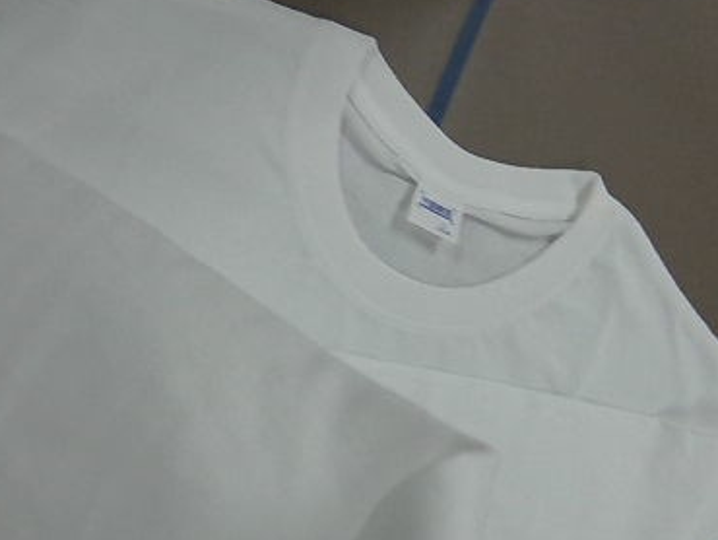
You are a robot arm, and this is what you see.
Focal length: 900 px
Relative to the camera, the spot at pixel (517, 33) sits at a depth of 19.0 inches.
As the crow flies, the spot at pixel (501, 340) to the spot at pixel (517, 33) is 6.4 inches.
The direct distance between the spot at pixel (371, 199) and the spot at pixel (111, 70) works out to 5.2 inches.
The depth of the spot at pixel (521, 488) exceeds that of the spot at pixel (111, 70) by 3.1 inches.
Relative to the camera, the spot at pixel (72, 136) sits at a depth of 15.2 inches.
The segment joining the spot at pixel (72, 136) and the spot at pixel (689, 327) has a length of 14.0 inches.
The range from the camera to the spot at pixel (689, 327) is 20.8 inches.
